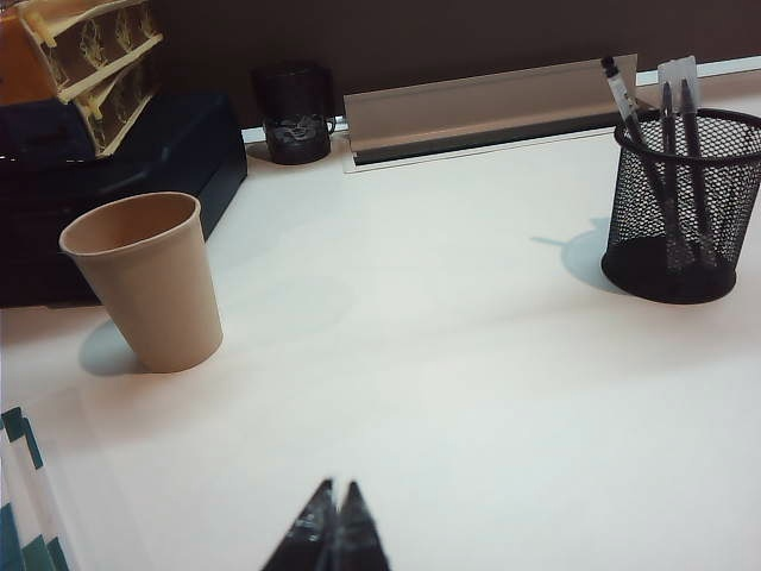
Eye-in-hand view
Relative to the fingertips, is the beige cup or the pen container located at (x=683, y=205) nearer?
Options: the beige cup | the pen container
the beige cup
